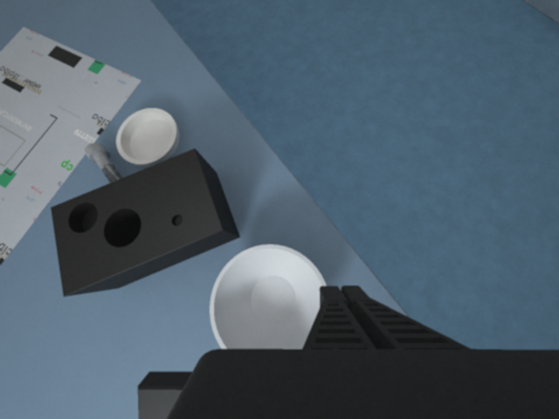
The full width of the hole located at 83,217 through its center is 0.024 m.
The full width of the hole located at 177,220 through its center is 0.009 m.
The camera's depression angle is 76 deg.
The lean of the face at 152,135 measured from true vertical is 90 deg.
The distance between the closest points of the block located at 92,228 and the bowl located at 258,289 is 0.018 m.
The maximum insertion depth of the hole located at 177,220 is 0.005 m.
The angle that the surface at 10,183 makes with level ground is 0 deg.
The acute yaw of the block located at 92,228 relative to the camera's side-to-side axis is 22 deg.
